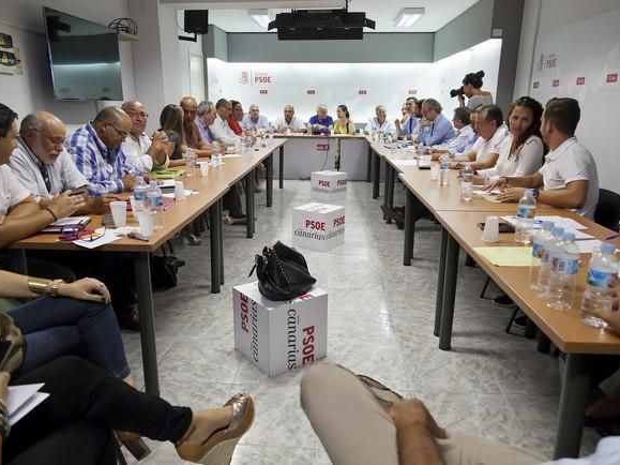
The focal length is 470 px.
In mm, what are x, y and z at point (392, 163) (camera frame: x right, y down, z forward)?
(811, -681, 4625)

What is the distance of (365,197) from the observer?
6.48 metres

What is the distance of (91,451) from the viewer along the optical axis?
113 centimetres

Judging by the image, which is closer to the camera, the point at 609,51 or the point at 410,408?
the point at 410,408

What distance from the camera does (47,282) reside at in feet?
5.44

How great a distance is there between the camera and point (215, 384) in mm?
2151

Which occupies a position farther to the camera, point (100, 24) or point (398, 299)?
point (100, 24)

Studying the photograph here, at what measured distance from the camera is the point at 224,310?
2.93 m

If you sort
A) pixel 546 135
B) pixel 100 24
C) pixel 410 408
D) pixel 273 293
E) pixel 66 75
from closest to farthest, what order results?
pixel 410 408
pixel 273 293
pixel 546 135
pixel 66 75
pixel 100 24

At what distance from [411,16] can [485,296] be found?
6535mm

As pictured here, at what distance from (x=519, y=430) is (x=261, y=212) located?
4063mm

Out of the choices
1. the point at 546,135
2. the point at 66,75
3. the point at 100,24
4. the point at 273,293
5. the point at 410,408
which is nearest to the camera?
the point at 410,408

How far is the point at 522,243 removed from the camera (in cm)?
194

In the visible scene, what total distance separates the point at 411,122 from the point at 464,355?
20.3 ft

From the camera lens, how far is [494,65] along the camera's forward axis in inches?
257

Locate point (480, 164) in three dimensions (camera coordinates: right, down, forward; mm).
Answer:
(1490, -596, 4129)

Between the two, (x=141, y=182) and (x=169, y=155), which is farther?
(x=169, y=155)

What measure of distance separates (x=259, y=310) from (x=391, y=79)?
31.4 ft

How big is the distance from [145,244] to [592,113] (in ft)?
14.1

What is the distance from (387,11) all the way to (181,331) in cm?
695

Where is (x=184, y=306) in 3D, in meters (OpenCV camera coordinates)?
(-0.80, 0.48, 2.97)

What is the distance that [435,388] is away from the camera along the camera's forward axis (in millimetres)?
2147

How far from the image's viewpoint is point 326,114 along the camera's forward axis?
888 cm
